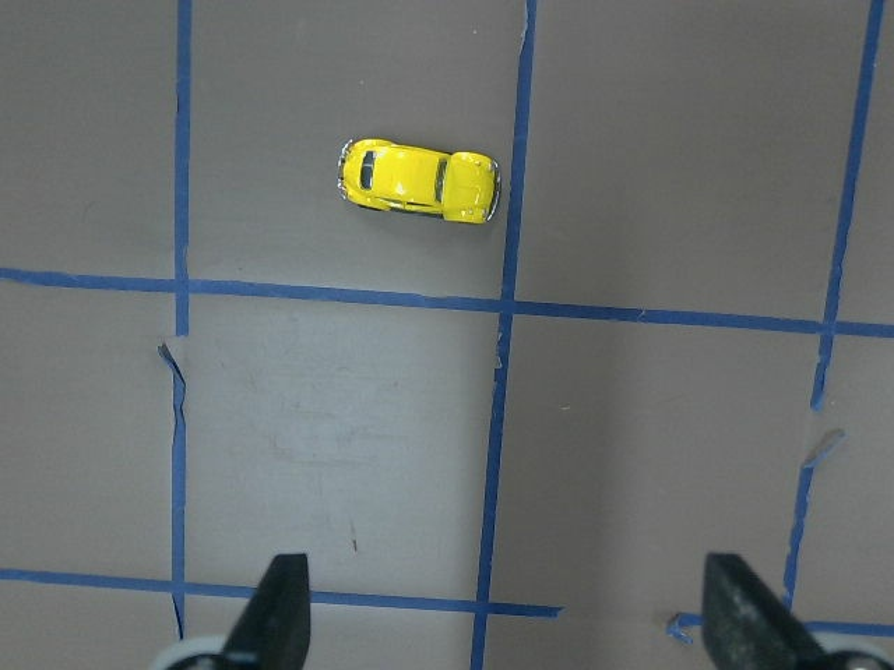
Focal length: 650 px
**Question:** how far do the fingers have to go forward to get to the yellow beetle car located at <383, 175>
Roughly is fine. Tell me briefly.
**Answer:** 30 centimeters forward.

**Question:** what correction lines the end effector up with the yellow beetle car located at <383, 175>? horizontal and vertical
Roughly is fine. Answer in a sentence.
**Answer:** Slide 6 centimeters left and 14 centimeters up.

